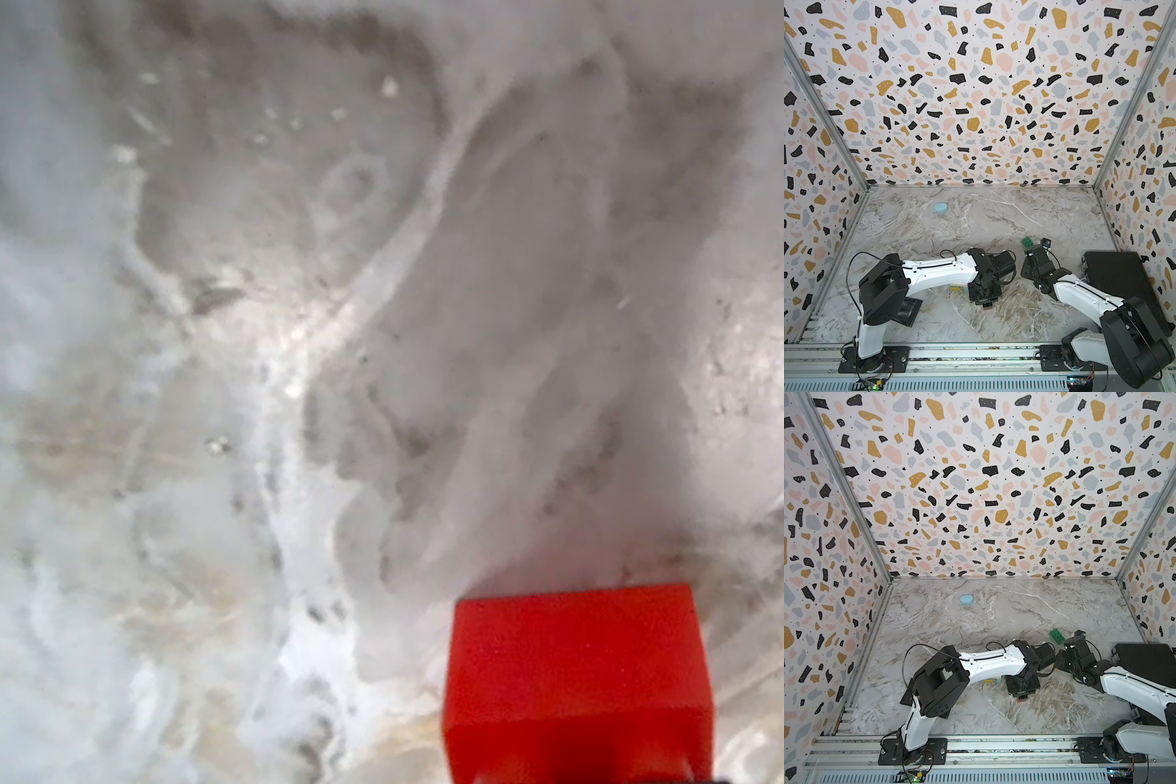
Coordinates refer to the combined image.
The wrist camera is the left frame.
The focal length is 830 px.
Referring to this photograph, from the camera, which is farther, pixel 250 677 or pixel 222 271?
pixel 250 677

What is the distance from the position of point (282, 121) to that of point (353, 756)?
0.087m

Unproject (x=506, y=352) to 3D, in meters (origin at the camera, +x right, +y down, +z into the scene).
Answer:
(0.013, -0.004, 0.094)

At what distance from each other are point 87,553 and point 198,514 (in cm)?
1.6

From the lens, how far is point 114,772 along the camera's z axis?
13.8 cm

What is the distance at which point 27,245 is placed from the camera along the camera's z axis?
0.320ft

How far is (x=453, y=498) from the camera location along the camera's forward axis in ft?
0.344

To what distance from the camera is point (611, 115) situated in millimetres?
79

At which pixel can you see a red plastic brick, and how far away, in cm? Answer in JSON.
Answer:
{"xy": [579, 699], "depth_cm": 9.6}

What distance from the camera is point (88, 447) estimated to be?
0.109m

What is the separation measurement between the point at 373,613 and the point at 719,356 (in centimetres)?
5.6

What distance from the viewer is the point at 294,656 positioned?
0.121 m

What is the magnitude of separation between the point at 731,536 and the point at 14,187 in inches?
3.45

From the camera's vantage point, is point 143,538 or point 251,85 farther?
point 143,538

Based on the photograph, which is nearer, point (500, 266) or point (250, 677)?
point (500, 266)

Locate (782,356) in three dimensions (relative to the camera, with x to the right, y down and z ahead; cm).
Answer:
(4.5, -0.4, 8.8)

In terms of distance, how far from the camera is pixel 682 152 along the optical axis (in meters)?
0.080

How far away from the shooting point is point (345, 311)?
0.095 metres
